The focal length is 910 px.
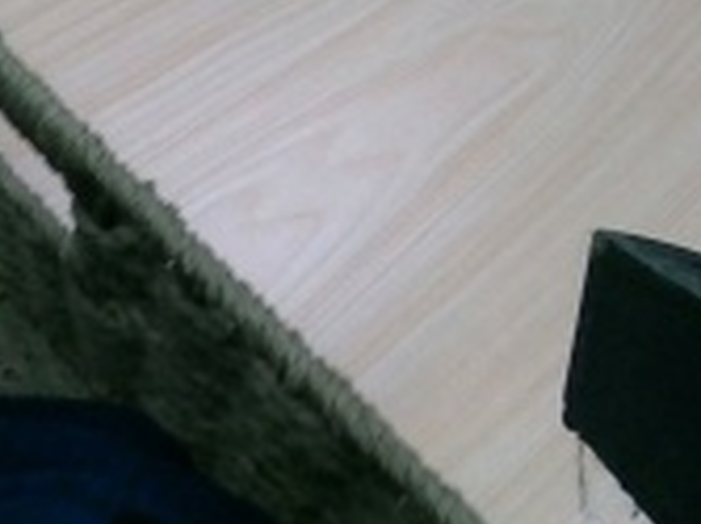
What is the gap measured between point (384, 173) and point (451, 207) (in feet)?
0.08

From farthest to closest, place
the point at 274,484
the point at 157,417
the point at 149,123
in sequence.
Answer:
the point at 149,123
the point at 157,417
the point at 274,484

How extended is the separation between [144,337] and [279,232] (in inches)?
4.69

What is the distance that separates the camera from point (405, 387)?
0.940ft

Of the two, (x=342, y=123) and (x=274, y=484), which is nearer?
(x=274, y=484)

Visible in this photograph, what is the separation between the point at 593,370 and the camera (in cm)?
10.3

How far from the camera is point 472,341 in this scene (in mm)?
300

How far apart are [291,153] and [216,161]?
0.03 metres

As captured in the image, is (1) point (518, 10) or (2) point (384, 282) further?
(1) point (518, 10)

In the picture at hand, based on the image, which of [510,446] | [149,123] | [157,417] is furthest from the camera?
[149,123]

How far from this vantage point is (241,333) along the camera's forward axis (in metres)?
0.15

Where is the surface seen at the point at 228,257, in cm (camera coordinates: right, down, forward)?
(-4.0, -0.1, 29.4)

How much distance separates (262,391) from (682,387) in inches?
3.22

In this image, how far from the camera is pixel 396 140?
33.6 centimetres

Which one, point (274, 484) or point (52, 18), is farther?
point (52, 18)

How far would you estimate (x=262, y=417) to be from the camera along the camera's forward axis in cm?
16.6

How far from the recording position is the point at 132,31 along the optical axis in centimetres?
33.6

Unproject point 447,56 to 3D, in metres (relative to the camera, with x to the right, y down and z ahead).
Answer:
(0.035, -0.079, 0.365)

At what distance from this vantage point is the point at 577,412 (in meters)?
0.11

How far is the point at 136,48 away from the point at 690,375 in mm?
280

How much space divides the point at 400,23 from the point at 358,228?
0.334ft

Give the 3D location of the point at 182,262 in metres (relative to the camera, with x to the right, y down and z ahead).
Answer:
(-0.029, 0.000, 0.155)

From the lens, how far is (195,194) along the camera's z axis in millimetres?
303
